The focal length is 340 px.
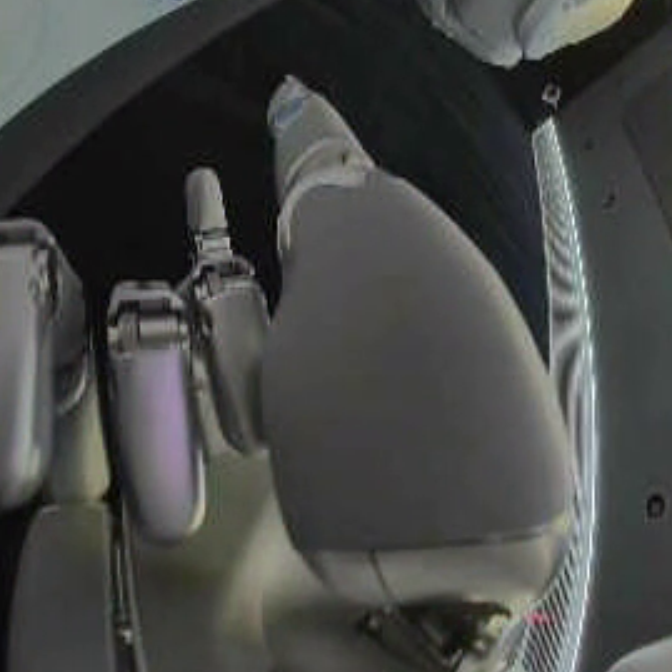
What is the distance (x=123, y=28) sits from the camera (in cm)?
17.6

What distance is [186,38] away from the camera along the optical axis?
0.939 ft

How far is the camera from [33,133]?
166mm

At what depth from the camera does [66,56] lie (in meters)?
0.141

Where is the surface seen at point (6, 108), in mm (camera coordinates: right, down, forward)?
(-201, -101, 118)

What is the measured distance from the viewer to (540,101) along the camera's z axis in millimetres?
2138

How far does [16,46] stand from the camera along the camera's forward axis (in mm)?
97

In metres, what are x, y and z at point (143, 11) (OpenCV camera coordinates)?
(-0.151, -0.202, 0.182)

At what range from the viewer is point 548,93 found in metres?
2.106

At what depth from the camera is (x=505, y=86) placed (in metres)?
2.100

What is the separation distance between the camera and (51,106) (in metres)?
0.167
